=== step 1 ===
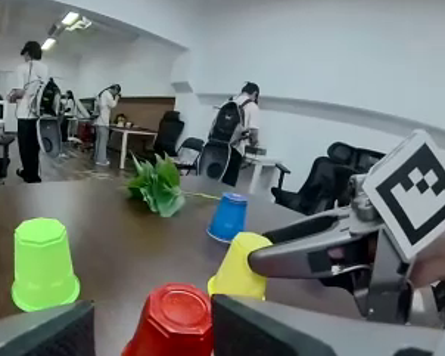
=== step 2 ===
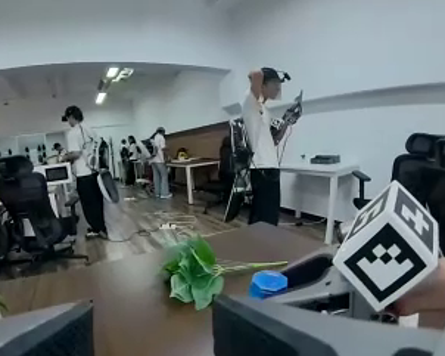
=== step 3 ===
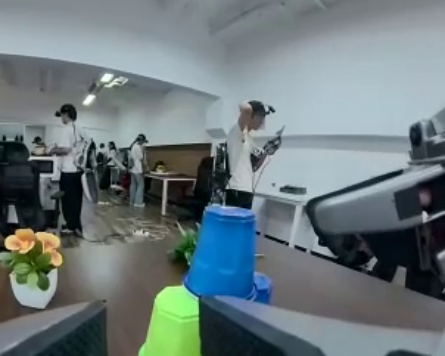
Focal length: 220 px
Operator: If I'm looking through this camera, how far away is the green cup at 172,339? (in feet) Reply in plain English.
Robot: 0.5 feet from the camera.
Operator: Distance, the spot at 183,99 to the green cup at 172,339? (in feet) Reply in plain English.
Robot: The distance is about 15.2 feet.
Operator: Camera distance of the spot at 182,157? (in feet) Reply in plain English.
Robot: Roughly 14.7 feet.
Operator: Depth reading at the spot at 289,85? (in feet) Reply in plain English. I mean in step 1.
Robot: I'd say 8.4 feet.
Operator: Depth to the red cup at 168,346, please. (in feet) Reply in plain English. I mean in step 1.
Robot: Estimated at 0.4 feet.
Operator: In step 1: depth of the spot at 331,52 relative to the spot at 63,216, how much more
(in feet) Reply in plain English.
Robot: By about 6.3 feet.
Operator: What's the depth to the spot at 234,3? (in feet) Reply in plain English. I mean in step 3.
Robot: Approximately 9.1 feet.
